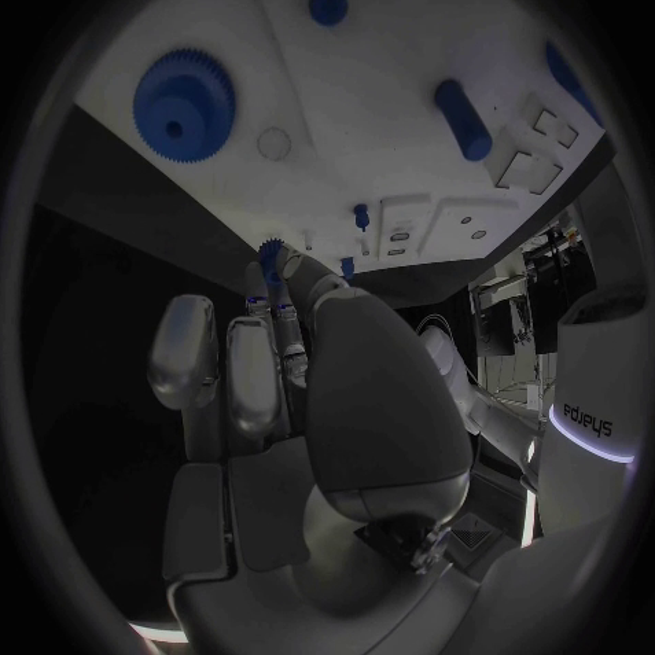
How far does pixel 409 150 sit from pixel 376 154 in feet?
0.086

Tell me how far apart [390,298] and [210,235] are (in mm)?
469

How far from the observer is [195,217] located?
0.488 feet

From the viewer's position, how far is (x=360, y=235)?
0.721 feet

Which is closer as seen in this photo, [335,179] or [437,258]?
[335,179]

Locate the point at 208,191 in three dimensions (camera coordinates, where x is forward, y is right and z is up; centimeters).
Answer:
(12.2, -10.2, 9.4)

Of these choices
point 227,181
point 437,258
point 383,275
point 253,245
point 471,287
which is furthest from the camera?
point 471,287

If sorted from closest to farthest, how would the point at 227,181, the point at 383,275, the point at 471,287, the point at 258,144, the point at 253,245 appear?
the point at 258,144, the point at 227,181, the point at 253,245, the point at 383,275, the point at 471,287

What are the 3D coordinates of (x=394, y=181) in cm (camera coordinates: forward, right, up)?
(14.0, 6.1, 10.4)

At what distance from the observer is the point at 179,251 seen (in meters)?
0.192

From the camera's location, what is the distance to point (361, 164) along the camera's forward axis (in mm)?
123

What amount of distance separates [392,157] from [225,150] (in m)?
0.123

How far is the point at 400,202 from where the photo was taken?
158 millimetres

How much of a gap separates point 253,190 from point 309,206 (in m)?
0.056

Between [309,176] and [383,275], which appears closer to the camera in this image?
[309,176]

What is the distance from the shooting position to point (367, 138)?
0.295ft

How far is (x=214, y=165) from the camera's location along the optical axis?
0.102m

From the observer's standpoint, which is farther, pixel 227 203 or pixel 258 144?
pixel 227 203

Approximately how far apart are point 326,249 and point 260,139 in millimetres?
157

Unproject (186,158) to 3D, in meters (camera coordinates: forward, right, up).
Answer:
(0.072, -0.084, 0.081)

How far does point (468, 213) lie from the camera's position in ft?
0.521

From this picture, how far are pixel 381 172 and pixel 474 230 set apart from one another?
0.523ft

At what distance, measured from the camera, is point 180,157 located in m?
0.070
